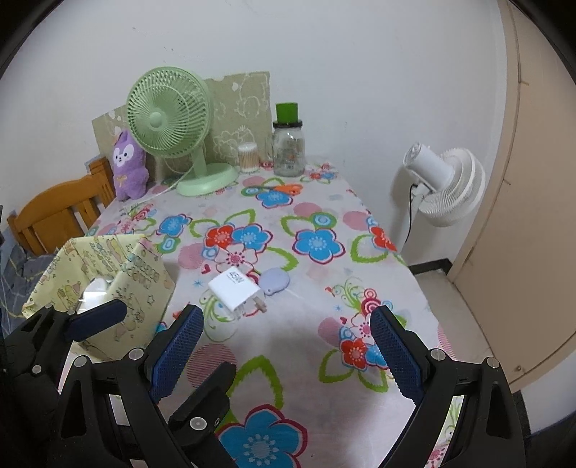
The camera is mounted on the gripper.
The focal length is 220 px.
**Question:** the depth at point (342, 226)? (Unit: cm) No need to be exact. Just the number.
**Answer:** 38

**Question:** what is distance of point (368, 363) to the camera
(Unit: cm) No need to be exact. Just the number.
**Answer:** 20

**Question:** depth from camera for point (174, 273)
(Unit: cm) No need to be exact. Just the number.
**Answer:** 31

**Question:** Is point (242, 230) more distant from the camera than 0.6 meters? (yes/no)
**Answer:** no

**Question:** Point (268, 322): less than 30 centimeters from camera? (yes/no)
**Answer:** yes

